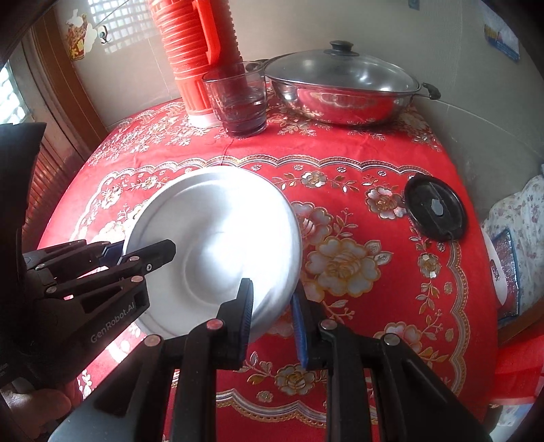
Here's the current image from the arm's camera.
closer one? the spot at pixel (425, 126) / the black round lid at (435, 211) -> Pretty sure it's the black round lid at (435, 211).
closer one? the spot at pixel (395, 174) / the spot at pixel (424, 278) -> Pretty sure it's the spot at pixel (424, 278).
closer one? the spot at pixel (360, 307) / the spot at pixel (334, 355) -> Pretty sure it's the spot at pixel (334, 355).
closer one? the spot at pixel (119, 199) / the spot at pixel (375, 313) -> Pretty sure it's the spot at pixel (375, 313).
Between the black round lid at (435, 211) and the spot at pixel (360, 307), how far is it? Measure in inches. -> That's roughly 5.2 in.
